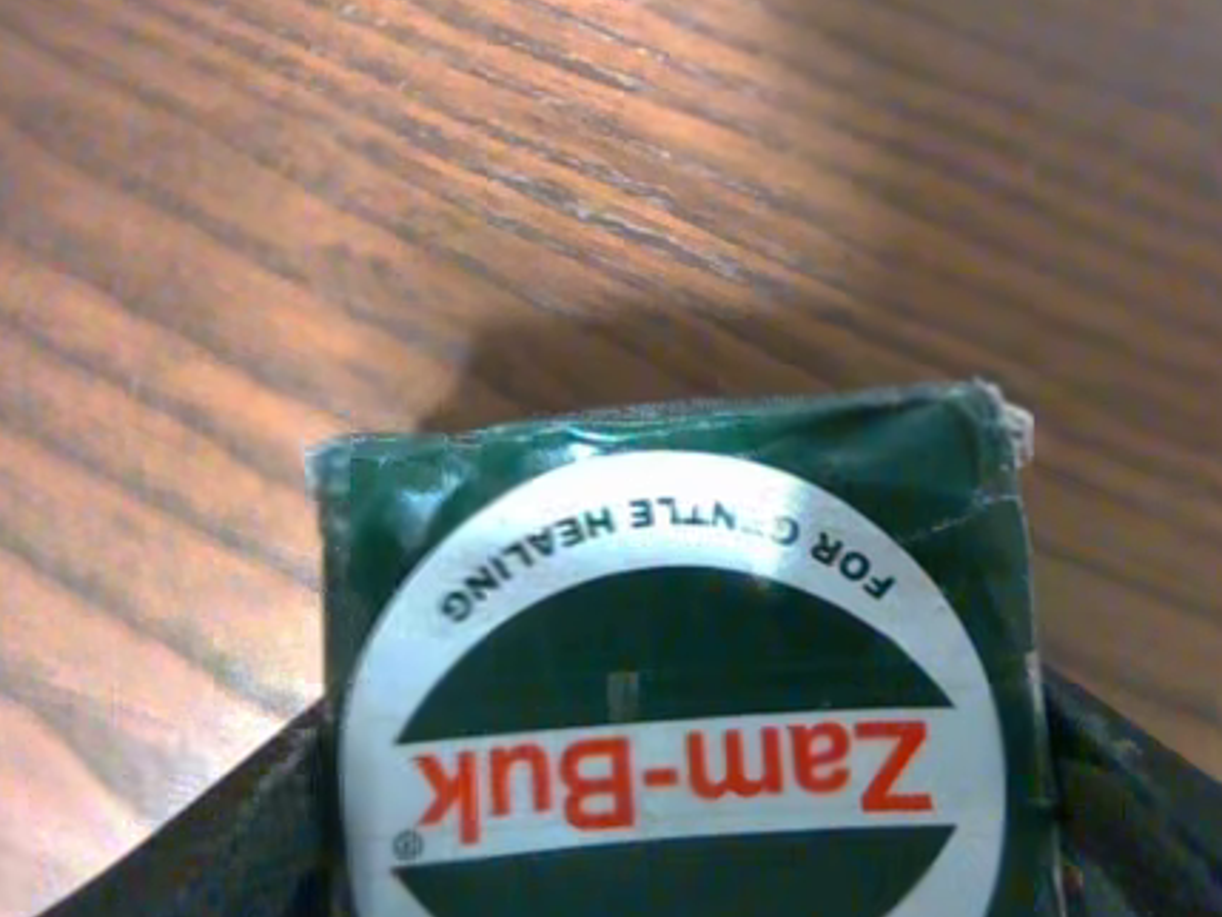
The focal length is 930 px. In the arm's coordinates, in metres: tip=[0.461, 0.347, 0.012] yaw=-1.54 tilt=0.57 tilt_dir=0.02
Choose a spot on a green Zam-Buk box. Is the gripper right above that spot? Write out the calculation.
Green Zam-Buk box: at (670, 653)
Going straight down, the gripper lands at: (659, 757)
Gap right in the picture ≈ 0.000 m
Gap up in the picture ≈ 0.013 m
Picture right, in the arm's axes = (cos(yaw), sin(yaw)) = (cos(-1.54), sin(-1.54)) = (0.031, -1.000)
Picture up, in the arm's axes = (-sin(yaw), cos(yaw)) = (1.000, 0.031)
Move = gap right × picture right + gap up × picture up = 0.000 × (0.031, -1.000) + 0.013 × (1.000, 0.031) = (0.013, 0.000) m
New position = tip + move = (0.461, 0.347) + (0.013, 0.000) = (0.474, 0.347) m
Distance to move = √(0.013² + 0.000²) = 0.013 m
Lined up (within 0.02 m)? 0.013 < 0.02, so yes
